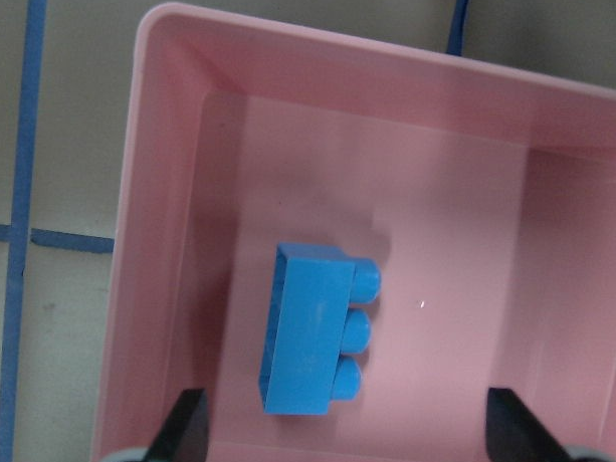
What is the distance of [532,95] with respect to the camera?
21.2 cm

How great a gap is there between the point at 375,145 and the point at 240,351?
6.49 inches

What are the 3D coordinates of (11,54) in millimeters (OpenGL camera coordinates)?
(-183, 109, -288)

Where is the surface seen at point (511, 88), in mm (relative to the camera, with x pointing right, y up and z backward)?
(91, 63, -207)

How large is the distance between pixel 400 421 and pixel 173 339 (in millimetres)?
167

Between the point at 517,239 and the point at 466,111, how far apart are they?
112 millimetres

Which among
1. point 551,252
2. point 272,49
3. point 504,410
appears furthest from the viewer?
point 551,252

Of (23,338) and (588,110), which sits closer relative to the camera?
(588,110)

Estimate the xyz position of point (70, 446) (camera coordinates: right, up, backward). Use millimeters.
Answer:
(-160, -145, -315)

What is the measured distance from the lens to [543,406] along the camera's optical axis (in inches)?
13.29

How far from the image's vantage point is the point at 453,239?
319mm

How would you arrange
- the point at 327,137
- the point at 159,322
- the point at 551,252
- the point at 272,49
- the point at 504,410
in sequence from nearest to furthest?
the point at 504,410 < the point at 272,49 < the point at 159,322 < the point at 327,137 < the point at 551,252

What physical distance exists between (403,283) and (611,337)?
0.16m

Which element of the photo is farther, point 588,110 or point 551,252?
point 551,252

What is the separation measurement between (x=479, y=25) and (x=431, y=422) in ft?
0.90

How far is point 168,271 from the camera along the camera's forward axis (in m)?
0.28

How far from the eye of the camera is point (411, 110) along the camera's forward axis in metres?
0.28

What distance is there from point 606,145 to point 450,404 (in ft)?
0.65

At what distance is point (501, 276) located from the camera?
324mm

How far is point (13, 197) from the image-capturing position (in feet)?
0.97

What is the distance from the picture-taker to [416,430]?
0.33 meters

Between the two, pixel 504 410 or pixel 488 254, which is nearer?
pixel 504 410

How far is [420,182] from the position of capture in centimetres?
31.3
